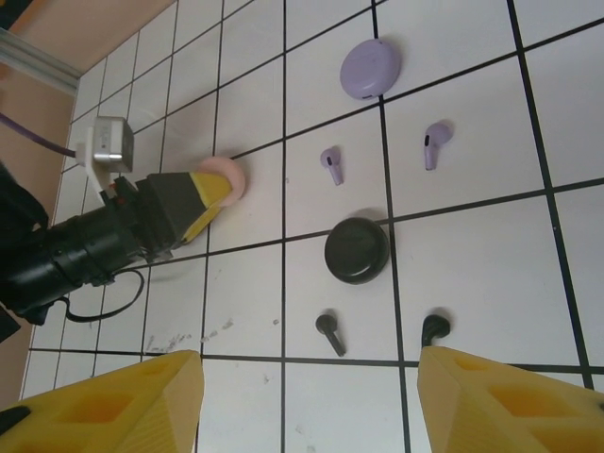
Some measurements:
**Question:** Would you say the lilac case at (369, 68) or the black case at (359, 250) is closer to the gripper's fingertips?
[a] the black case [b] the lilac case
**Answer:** a

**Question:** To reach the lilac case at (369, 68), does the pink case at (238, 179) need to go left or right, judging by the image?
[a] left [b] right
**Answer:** b

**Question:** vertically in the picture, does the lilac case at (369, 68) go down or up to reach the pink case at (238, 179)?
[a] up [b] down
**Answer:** b

